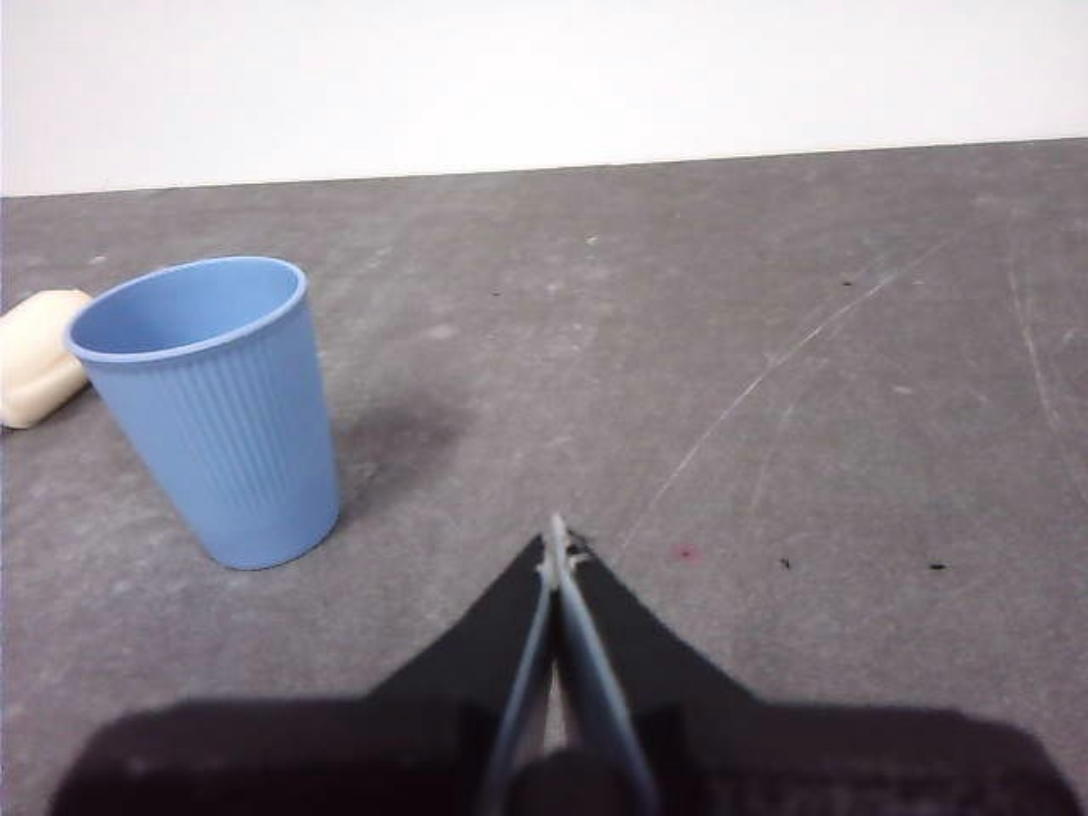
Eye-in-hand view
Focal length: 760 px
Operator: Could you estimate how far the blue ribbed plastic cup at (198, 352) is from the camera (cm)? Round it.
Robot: Roughly 25 centimetres.
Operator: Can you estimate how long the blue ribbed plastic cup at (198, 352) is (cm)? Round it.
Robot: I make the blue ribbed plastic cup at (198, 352) about 12 centimetres.
